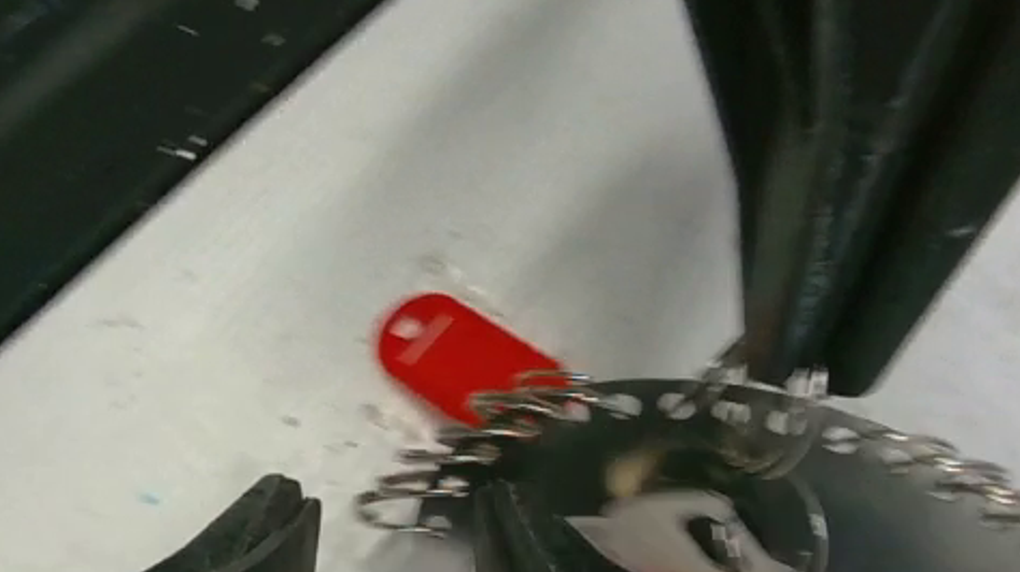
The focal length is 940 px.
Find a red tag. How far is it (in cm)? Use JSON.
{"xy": [452, 355], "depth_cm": 19.7}
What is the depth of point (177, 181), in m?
0.22
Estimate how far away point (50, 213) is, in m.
0.22
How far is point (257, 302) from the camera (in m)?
0.21
